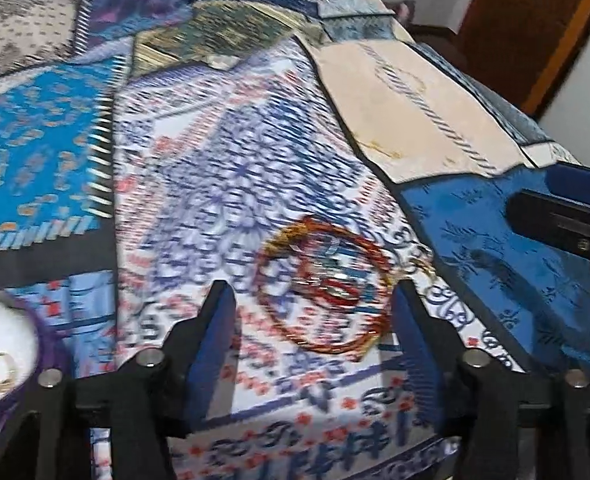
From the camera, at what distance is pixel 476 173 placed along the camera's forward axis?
215 mm

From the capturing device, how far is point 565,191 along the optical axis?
0.476ft

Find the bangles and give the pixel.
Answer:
[322, 285]

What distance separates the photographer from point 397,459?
0.101 metres

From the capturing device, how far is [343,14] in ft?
1.613

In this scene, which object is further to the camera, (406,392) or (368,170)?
(368,170)

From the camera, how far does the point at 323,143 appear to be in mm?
205

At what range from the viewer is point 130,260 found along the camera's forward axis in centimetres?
18.3

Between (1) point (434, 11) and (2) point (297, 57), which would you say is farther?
(1) point (434, 11)

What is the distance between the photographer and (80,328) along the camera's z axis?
160 mm

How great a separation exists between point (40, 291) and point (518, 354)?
24.0cm

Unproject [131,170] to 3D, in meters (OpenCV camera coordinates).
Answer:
(-0.110, -0.044, 0.219)

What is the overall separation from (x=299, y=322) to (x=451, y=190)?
4.68 inches

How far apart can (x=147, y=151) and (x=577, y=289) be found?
288 millimetres

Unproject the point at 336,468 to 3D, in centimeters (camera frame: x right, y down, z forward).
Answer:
(1.2, 7.7, 10.1)

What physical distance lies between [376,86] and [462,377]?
0.274 metres

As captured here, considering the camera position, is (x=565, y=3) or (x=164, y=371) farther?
(x=565, y=3)

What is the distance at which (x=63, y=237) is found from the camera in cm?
18.5

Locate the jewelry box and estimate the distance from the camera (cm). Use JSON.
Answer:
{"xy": [21, 318], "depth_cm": 13.5}
